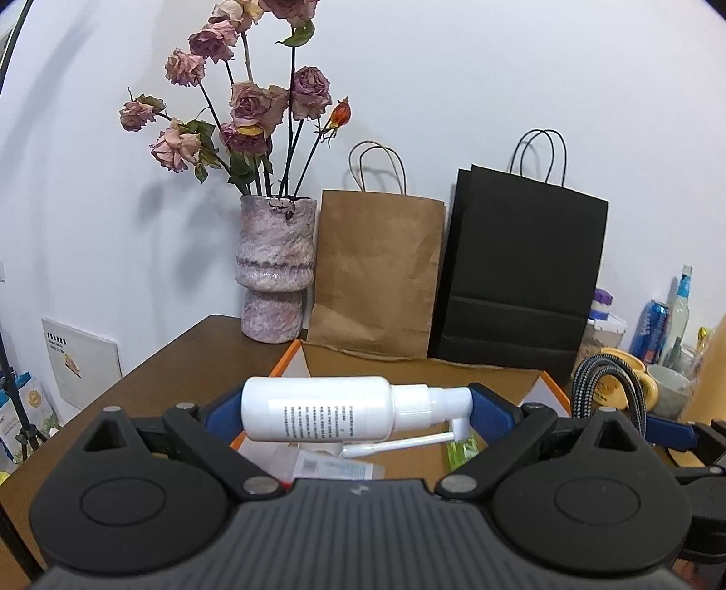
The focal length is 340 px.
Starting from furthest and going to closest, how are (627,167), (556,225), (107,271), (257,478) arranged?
1. (107,271)
2. (627,167)
3. (556,225)
4. (257,478)

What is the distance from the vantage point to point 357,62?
50.1 cm

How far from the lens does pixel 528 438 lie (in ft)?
0.248

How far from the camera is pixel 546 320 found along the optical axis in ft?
1.592

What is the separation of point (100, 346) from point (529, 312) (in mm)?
1027

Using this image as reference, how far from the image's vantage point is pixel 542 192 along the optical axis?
0.442 metres

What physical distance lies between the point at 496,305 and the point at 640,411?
339 mm

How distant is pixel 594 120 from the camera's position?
18.73 inches

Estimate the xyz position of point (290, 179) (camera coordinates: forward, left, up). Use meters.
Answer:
(0.575, 0.127, 0.222)

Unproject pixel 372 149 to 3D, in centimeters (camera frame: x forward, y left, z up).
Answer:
(54.8, -2.0, 26.7)

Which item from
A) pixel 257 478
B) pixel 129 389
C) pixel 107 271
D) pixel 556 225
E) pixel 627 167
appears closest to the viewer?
pixel 257 478

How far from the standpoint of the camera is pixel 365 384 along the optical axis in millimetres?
130

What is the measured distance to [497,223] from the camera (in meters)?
0.463

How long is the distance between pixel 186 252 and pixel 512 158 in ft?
2.182

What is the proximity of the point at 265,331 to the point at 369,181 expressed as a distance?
0.312 meters

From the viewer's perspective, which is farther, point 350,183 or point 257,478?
point 350,183

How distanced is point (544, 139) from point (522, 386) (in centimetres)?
44.2

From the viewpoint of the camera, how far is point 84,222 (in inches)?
25.37

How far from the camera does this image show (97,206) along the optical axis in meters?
0.630

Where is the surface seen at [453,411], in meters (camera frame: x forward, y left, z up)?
(0.128, -0.037, -0.044)

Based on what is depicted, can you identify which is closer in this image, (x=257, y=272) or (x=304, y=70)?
(x=304, y=70)

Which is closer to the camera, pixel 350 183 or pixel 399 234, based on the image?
pixel 399 234

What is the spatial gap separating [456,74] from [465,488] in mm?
638
